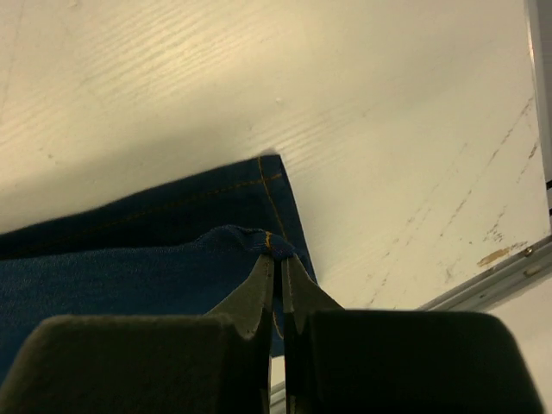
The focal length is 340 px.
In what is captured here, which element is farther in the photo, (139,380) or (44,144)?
(44,144)

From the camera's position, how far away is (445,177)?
252mm

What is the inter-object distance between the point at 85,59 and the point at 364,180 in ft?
0.597

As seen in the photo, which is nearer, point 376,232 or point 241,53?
point 241,53

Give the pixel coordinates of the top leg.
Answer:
(272, 244)

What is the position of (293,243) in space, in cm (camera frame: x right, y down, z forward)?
(0.9, 2.4, 23.4)

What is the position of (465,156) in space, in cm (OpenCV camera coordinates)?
(13.7, -3.9, 24.9)

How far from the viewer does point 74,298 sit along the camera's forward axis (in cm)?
18.2

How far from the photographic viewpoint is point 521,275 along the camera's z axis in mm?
308

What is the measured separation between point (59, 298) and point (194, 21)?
0.547ft

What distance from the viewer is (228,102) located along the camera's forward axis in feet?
0.654

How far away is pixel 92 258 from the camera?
179 millimetres

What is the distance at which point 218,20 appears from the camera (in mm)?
184

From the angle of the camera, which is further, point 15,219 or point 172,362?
point 15,219

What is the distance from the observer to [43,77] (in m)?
0.175

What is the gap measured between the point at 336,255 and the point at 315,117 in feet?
0.335

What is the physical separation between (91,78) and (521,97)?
0.283m

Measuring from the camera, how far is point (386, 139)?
0.756 feet
